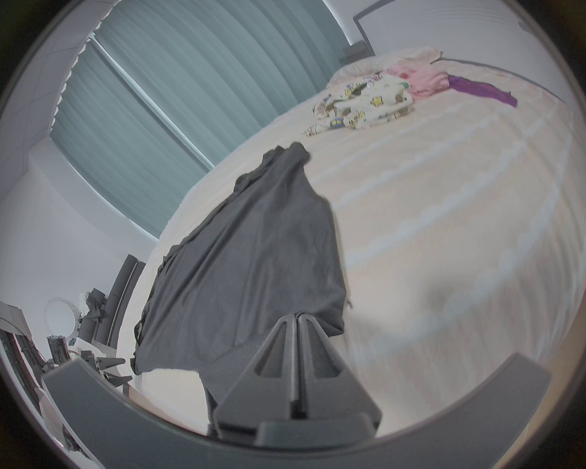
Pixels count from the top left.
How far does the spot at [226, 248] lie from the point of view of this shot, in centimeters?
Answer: The spot at [226, 248] appears at a camera distance of 26.8 cm.
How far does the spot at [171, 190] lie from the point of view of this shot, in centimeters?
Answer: The spot at [171, 190] appears at a camera distance of 158.7 cm.
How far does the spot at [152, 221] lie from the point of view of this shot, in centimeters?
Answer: The spot at [152, 221] appears at a camera distance of 181.3 cm.
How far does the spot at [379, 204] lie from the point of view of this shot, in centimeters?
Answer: The spot at [379, 204] appears at a camera distance of 15.7 cm.
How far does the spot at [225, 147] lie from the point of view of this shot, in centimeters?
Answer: The spot at [225, 147] appears at a camera distance of 139.5 cm.
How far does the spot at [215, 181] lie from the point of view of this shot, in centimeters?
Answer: The spot at [215, 181] appears at a camera distance of 73.3 cm.
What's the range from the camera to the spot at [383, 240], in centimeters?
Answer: In camera coordinates, the spot at [383, 240] has a depth of 13.4 cm.
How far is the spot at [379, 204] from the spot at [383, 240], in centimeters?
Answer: Straight-line distance, the spot at [379, 204] to the spot at [383, 240]: 4.5 cm.
